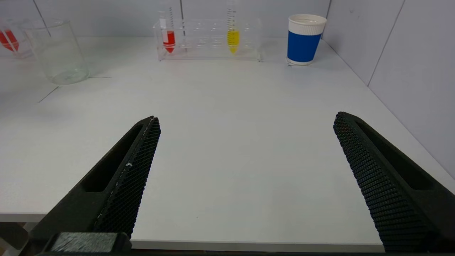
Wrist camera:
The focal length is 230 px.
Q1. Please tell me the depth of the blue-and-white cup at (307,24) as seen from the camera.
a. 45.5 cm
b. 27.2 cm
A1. a

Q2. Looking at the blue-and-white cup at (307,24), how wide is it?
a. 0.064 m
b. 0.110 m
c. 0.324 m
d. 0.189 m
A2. a

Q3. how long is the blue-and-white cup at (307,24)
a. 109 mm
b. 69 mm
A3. a

